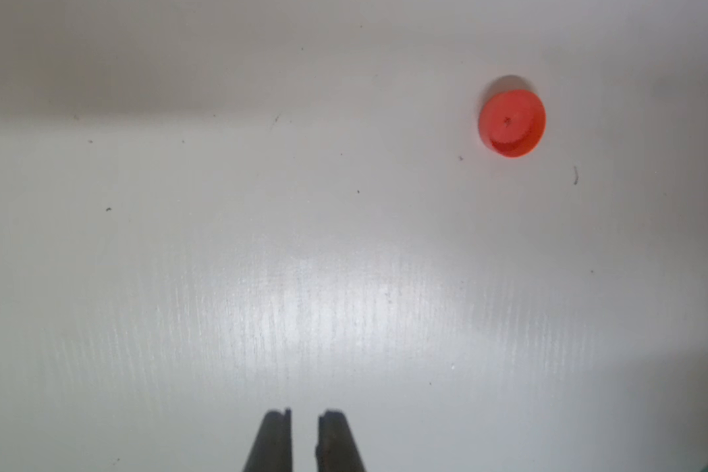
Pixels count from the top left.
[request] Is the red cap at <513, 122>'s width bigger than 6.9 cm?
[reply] no
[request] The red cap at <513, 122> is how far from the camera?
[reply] 18.7 cm
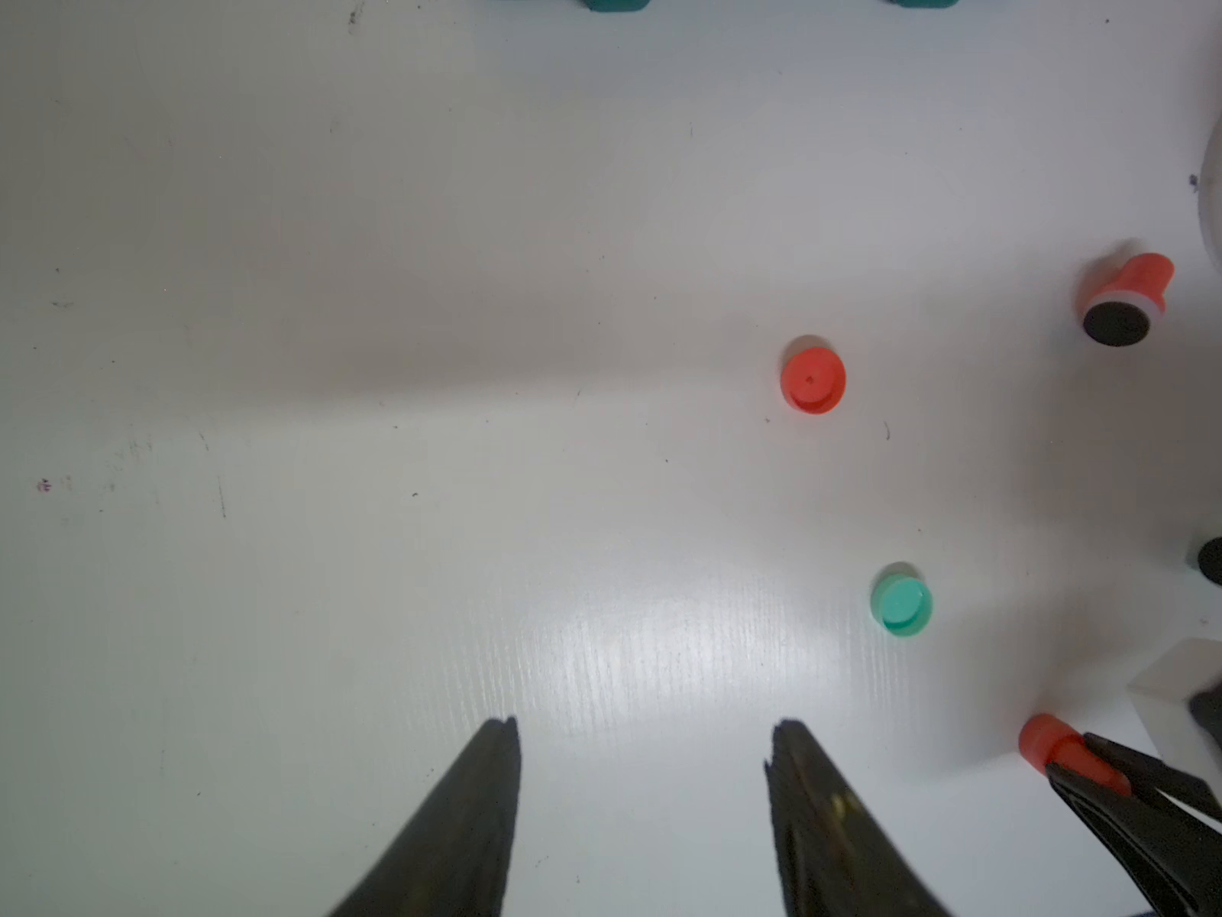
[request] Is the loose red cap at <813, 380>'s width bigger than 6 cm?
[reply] no
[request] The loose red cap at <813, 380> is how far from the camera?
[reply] 21.9 cm
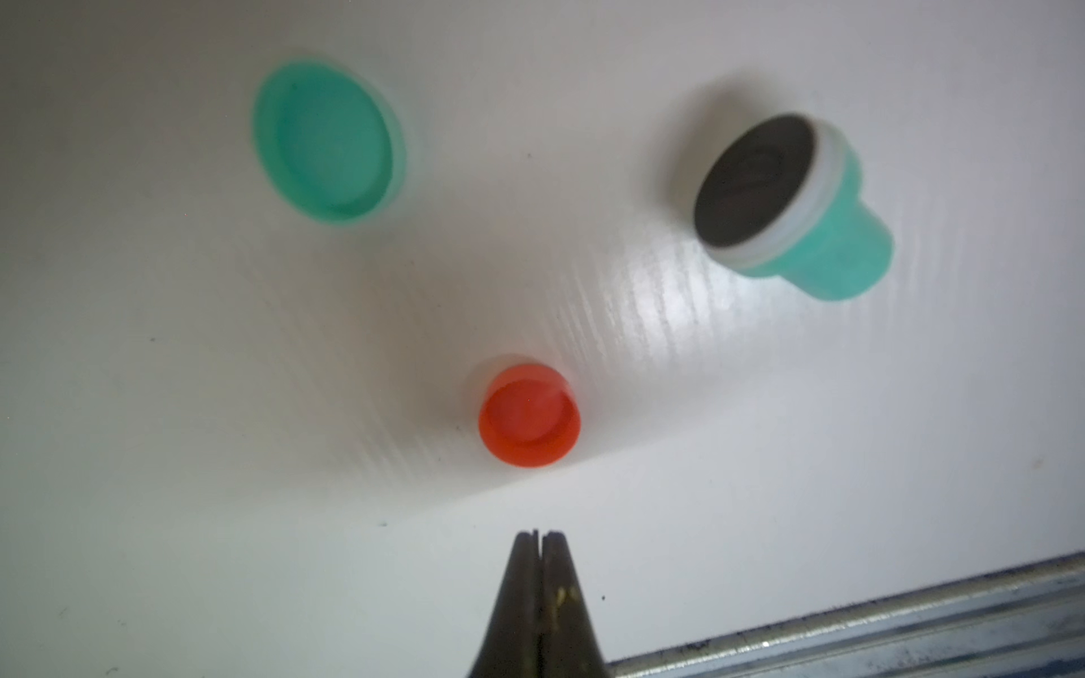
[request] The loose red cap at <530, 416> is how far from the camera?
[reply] 10.1 cm
